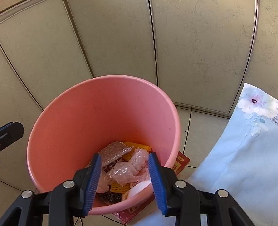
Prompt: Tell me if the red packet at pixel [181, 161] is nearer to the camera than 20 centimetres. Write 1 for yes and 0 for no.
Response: 0

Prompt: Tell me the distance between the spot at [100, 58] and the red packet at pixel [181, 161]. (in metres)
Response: 0.605 metres.

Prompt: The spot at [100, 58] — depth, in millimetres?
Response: 695 millimetres.

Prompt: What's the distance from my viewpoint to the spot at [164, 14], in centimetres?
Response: 43.9 centimetres.

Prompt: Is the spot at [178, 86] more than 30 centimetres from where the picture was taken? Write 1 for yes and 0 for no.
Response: 1

